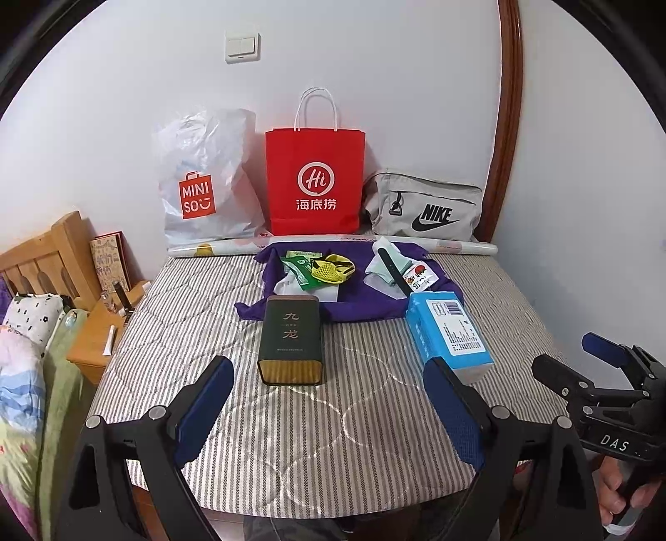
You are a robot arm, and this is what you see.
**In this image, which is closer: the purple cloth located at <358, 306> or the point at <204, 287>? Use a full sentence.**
Looking at the purple cloth located at <358, 306> and the point at <204, 287>, the camera sits closer to the purple cloth located at <358, 306>.

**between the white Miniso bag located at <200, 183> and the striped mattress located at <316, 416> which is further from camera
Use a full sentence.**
Comparing the white Miniso bag located at <200, 183> with the striped mattress located at <316, 416>, the object at greater depth is the white Miniso bag.

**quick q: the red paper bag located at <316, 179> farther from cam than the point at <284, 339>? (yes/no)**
Yes

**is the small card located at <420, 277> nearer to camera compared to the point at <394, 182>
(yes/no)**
Yes

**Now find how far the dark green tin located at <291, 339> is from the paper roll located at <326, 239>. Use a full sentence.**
The segment joining the paper roll located at <326, 239> and the dark green tin located at <291, 339> has a length of 31.5 cm.

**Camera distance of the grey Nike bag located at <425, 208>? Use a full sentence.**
The z-distance from the camera to the grey Nike bag located at <425, 208> is 59.6 cm.

